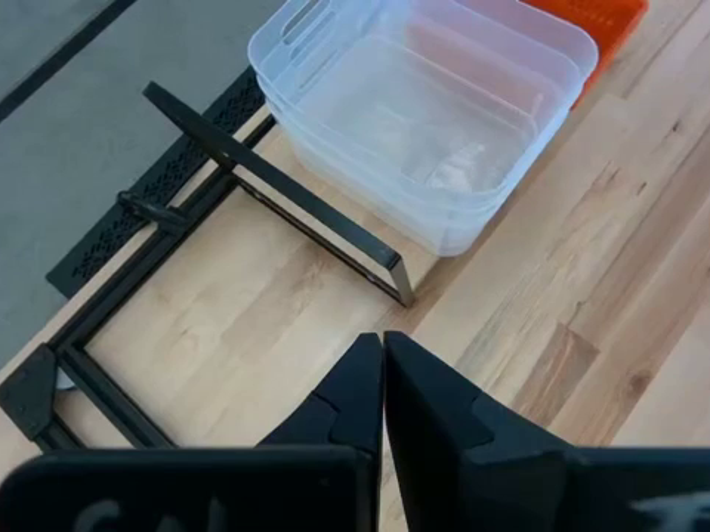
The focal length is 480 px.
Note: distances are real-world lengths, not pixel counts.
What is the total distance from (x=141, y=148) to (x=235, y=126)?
84.0 centimetres

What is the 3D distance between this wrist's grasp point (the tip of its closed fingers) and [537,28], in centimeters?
30.8

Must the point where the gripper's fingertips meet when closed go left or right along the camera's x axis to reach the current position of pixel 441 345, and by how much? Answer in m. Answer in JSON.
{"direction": "right", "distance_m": 0.070}

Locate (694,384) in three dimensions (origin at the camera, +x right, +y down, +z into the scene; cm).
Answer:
(27.9, 9.8, 40.2)

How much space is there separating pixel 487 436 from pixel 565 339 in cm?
39.6

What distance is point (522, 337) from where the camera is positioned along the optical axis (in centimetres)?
42.2

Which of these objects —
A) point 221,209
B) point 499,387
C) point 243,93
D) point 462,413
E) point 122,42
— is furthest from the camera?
point 122,42

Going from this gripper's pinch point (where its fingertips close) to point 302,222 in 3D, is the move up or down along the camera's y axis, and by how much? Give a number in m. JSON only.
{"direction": "up", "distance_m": 0.056}

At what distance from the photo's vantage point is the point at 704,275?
43.1 centimetres

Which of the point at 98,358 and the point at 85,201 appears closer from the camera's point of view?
the point at 98,358

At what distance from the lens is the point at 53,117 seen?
157.5 cm

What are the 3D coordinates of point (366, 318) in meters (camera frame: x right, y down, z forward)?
(0.009, 0.047, 0.435)

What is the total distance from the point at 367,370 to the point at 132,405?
1.291ft

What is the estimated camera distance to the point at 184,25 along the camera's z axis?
1.66 m

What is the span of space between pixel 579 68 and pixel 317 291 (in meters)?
0.27

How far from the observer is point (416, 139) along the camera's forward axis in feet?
1.44

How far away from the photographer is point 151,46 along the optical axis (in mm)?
1644

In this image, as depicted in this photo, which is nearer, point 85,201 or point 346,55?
point 346,55

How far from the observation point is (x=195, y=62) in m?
1.61

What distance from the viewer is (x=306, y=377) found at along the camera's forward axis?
420 millimetres

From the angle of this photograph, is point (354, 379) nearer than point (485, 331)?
Yes

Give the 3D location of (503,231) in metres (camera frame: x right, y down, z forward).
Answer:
(0.138, -0.033, 0.455)

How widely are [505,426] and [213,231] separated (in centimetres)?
44.0

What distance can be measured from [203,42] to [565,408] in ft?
5.50

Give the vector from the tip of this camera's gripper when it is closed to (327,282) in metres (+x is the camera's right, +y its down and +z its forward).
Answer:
(-0.032, -0.004, 0.338)

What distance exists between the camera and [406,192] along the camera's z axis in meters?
0.33

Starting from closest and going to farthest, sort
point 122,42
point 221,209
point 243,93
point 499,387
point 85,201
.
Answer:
1. point 499,387
2. point 221,209
3. point 243,93
4. point 85,201
5. point 122,42
